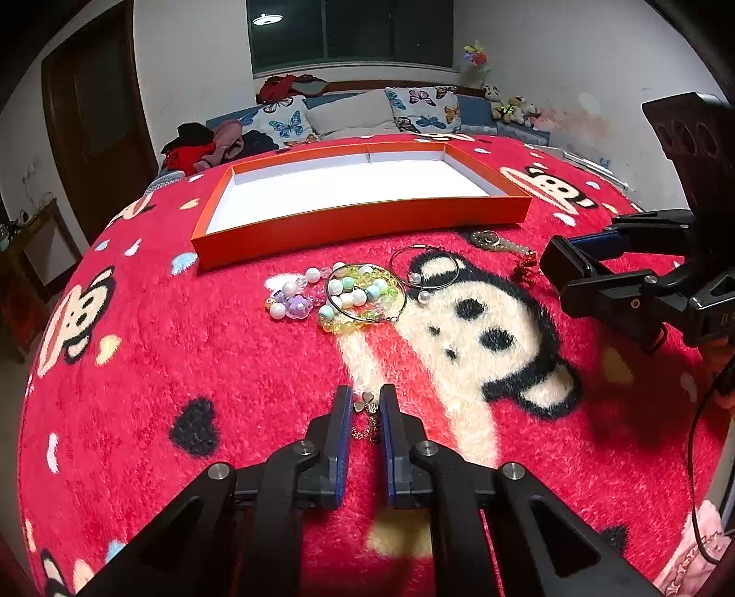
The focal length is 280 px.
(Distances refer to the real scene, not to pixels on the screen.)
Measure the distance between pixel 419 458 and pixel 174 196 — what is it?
47.7cm

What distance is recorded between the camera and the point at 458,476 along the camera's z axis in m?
0.066

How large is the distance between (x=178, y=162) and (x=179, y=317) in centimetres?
134.3

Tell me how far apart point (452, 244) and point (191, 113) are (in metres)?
2.062

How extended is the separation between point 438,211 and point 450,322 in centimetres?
10.2

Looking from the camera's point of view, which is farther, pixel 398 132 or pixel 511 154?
pixel 398 132

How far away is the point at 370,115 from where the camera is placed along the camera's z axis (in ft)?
4.852

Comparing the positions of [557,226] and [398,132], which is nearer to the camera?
[557,226]

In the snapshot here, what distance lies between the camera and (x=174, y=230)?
255 millimetres

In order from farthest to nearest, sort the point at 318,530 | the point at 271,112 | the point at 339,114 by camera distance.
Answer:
the point at 339,114
the point at 271,112
the point at 318,530

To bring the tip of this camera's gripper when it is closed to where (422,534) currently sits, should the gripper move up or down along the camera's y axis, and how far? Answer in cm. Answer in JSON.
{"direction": "down", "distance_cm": 5.0}

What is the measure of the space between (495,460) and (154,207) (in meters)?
0.512

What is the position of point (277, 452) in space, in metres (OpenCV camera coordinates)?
(-0.027, 0.040, 0.076)

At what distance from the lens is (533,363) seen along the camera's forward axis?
0.136 m

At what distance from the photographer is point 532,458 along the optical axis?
102 mm

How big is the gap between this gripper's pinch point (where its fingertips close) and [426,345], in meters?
0.041

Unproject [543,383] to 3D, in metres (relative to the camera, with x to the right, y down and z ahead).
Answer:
(0.094, 0.034, 0.128)

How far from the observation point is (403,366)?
13.9 centimetres

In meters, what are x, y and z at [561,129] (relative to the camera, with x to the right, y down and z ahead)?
(1.426, -1.406, 1.353)

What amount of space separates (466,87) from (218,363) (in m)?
2.810

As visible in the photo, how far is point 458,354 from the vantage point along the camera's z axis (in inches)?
5.62

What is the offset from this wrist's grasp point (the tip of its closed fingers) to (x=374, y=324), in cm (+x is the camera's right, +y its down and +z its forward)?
(0.4, -3.2, 2.7)

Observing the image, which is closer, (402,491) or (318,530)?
(402,491)

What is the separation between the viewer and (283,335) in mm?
154

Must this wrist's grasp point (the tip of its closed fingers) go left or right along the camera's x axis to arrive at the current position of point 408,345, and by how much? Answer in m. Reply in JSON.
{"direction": "right", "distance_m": 0.021}

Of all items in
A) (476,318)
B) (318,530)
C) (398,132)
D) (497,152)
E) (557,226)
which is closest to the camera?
(318,530)

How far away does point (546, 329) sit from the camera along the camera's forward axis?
15.1cm
